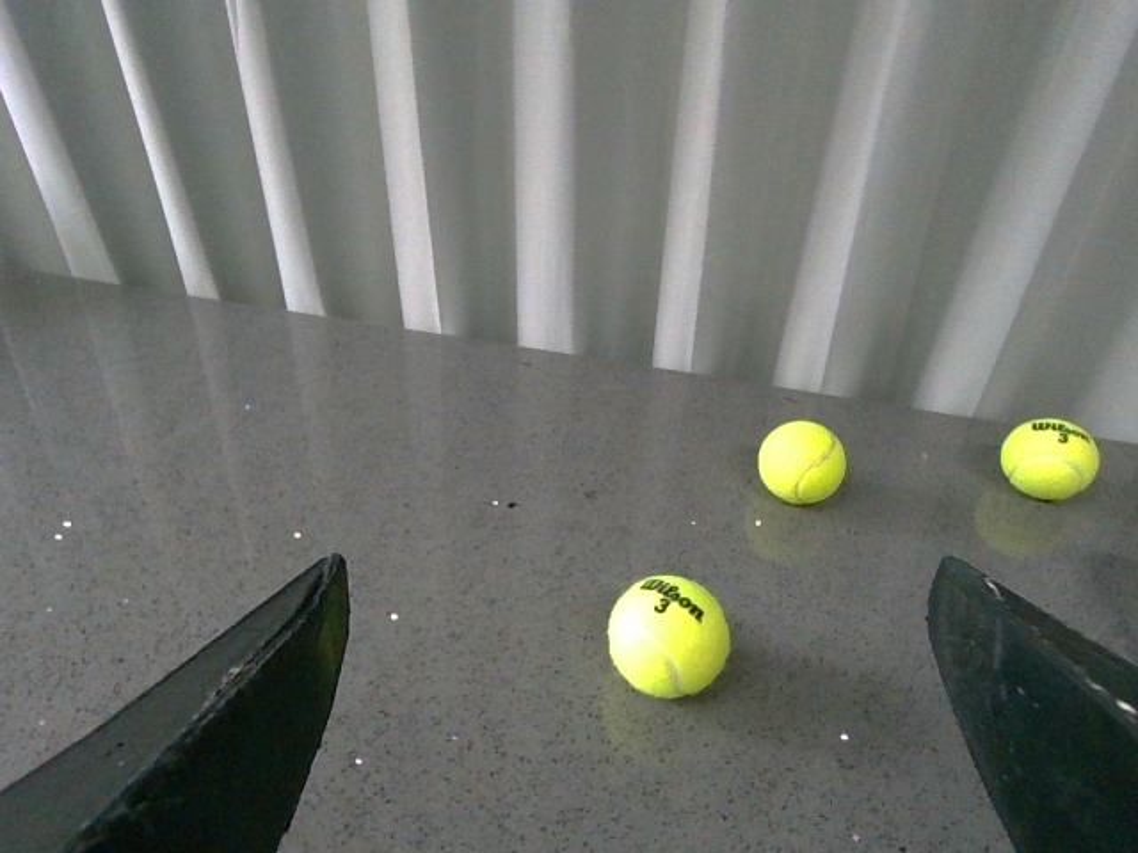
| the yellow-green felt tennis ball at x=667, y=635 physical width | 0.067 m |
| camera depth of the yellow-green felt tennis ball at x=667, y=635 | 0.376 m |
